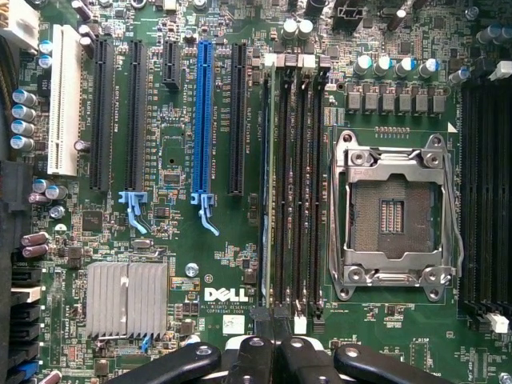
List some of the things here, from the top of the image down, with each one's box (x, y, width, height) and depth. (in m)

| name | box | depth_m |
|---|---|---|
| green motherboard | [15, 0, 497, 384] | 0.194 |
| silver heatsink | [86, 262, 82, 76] | 0.184 |

